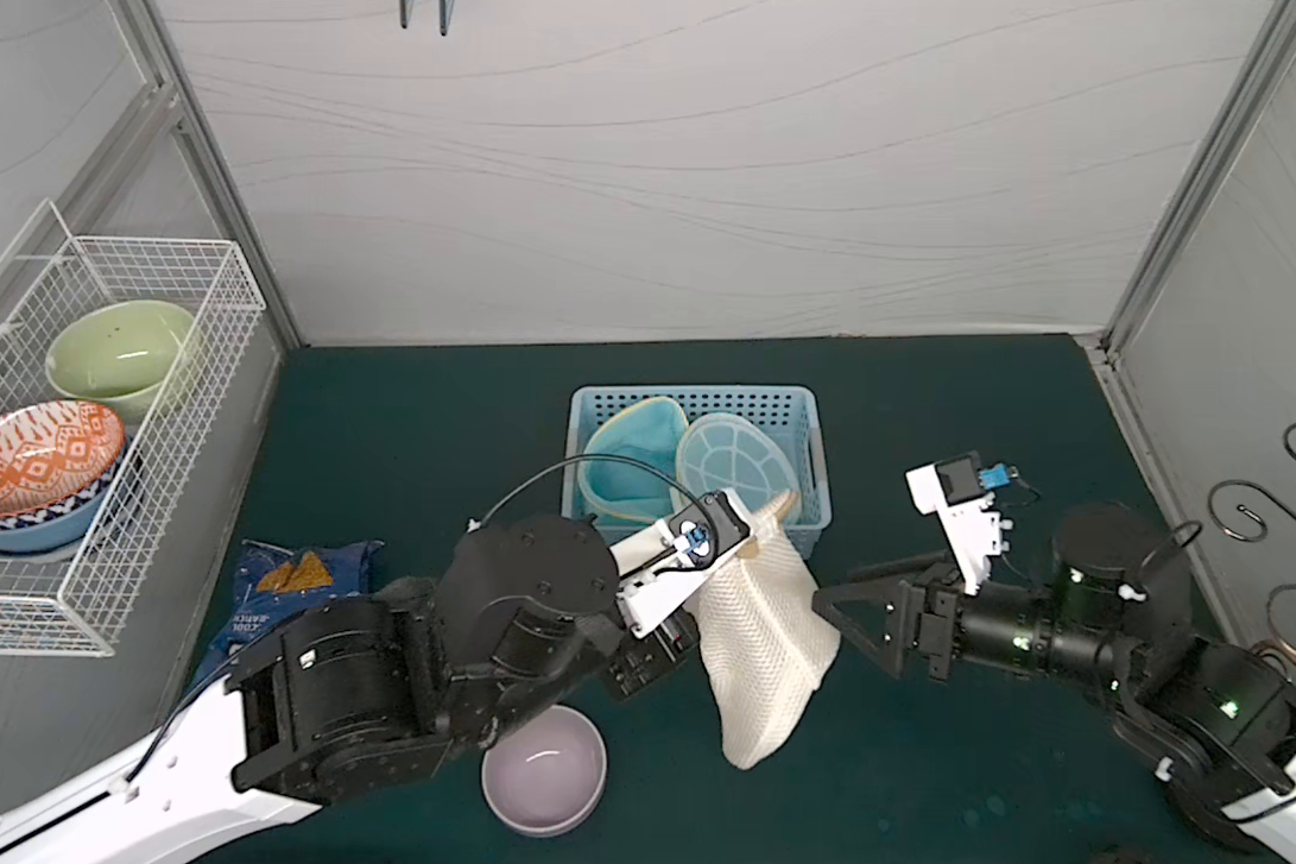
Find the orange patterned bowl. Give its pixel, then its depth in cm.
(73, 443), 65.9 cm
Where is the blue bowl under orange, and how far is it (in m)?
(70, 522), 0.586 m
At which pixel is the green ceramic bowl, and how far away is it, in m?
(124, 354), 0.752 m
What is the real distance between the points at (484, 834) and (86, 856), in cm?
44.6
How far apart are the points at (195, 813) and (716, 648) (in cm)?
33.9
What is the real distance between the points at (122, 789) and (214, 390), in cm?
42.8
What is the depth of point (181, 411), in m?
0.687
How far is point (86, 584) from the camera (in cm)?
57.4
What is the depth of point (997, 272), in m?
1.185
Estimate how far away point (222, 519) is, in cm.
104.8
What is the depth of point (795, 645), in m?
0.617
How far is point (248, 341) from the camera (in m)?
0.796
